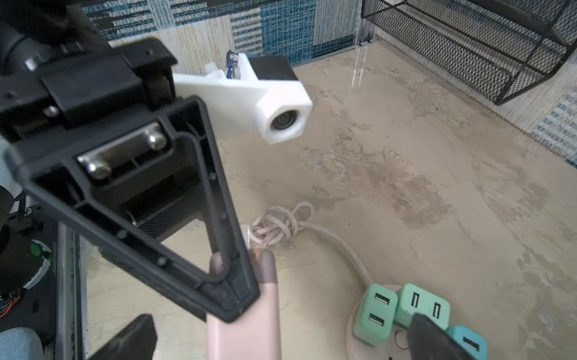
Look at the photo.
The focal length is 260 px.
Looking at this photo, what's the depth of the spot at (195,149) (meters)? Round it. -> 0.10 m
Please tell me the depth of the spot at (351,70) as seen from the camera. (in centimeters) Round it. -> 59 cm
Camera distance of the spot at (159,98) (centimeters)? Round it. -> 11 cm
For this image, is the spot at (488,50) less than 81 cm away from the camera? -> yep
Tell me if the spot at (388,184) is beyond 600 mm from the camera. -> nope
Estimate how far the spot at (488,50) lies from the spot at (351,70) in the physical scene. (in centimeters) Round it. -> 25 cm
